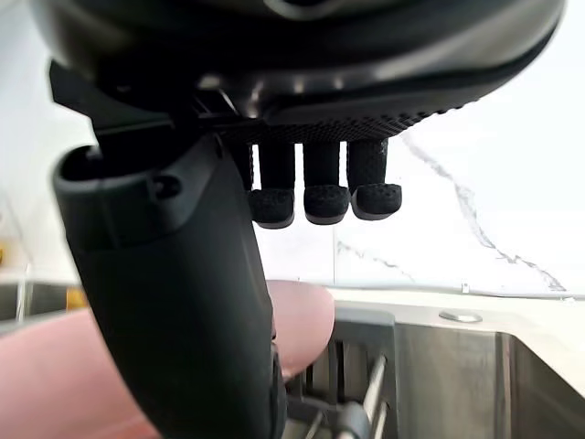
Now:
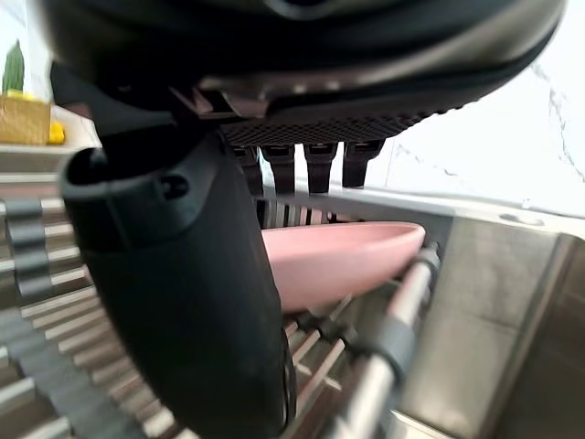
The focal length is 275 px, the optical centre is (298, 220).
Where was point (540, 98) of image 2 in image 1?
[449, 193]
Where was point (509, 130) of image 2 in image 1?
[431, 222]
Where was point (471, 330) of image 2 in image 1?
out of view
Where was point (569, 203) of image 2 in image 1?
[503, 283]
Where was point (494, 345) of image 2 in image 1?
out of view
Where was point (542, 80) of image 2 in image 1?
[446, 179]
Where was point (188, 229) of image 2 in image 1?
on the gripper
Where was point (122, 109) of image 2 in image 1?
on the gripper
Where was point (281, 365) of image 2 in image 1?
on the gripper
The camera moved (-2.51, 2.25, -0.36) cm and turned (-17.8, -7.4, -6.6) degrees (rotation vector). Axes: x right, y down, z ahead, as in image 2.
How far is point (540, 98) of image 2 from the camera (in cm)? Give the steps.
In image 1: (449, 193)
Lens distortion: small
Corrected for the turn = (449, 193) rotated by (17.8, 7.4, 6.6) degrees = (522, 118)
Parallax in y = 118 − 98 = 20 px
Pixels from centre = 118 − 220 = -102 px
Depth = (focal length × move down − pixels from centre × move ahead) ÷ parallax = (275 × 2.25 − (-102) × (-0.36)) ÷ 20 = (618.75 − 36.72) ÷ 20 = 582.03 ÷ 20 = 29.1 cm
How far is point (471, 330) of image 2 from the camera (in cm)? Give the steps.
In image 1: out of view, so can't triangulate
Depth by eye ≈ 19.4 cm
